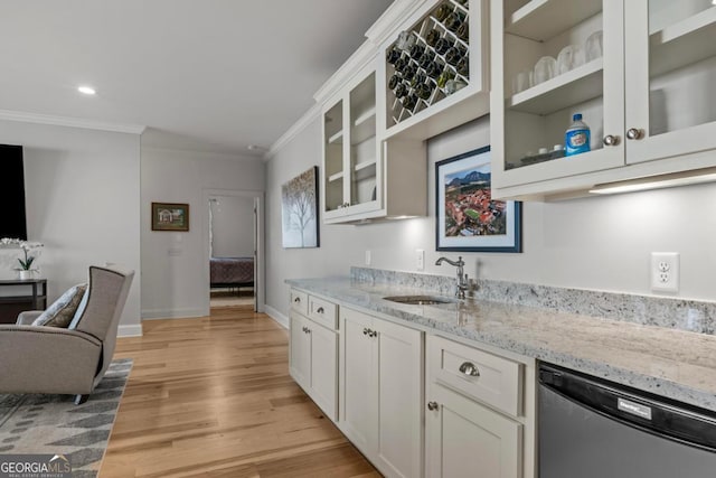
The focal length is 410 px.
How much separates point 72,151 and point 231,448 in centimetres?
431

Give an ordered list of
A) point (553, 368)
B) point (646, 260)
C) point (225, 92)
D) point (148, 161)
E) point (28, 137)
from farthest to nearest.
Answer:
point (148, 161) → point (28, 137) → point (225, 92) → point (646, 260) → point (553, 368)

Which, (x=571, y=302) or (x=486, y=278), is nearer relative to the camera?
(x=571, y=302)

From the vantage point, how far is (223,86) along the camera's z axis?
3713 mm

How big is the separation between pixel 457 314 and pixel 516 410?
49 centimetres

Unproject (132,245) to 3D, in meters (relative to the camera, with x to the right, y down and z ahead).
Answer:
(-2.80, 0.08, 5.08)

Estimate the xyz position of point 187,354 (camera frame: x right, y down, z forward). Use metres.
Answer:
(-1.77, 1.20, 4.24)

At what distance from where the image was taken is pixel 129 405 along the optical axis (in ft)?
9.45

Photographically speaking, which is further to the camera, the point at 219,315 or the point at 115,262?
the point at 219,315

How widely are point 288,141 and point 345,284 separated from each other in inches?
125

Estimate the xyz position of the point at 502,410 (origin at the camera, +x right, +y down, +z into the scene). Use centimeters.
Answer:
(43, 51, 121)

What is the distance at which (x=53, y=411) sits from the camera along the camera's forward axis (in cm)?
273

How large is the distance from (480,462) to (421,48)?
180 centimetres

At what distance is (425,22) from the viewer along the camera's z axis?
1997 millimetres

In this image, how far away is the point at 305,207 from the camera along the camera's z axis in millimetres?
4707

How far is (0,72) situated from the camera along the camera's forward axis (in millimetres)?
3426

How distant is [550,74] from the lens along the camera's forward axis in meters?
1.45

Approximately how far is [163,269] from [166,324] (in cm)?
86

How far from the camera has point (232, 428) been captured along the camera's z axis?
8.35 ft

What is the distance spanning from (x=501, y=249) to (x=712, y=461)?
4.12 feet

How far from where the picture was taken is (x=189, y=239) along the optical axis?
247 inches

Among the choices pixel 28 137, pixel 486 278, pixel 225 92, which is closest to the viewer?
pixel 486 278

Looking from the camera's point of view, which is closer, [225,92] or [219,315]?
[225,92]
